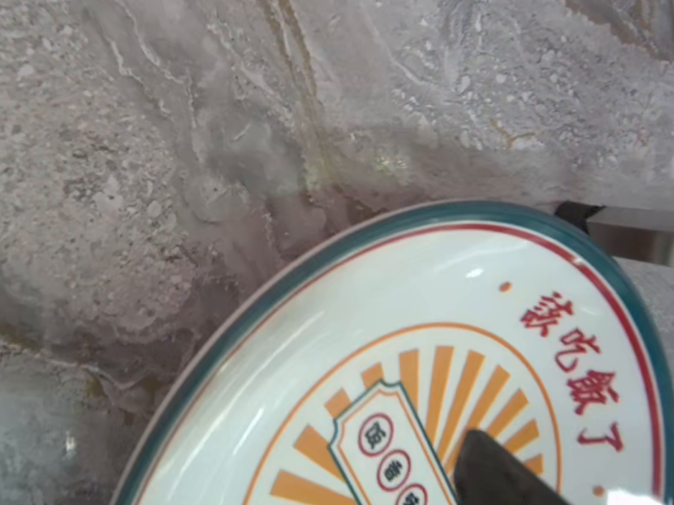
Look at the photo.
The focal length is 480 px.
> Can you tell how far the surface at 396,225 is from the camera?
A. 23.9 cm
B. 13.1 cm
B
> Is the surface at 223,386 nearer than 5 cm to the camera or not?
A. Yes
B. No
B
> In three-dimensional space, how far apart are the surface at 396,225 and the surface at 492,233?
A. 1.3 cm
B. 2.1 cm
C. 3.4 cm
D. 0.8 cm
C
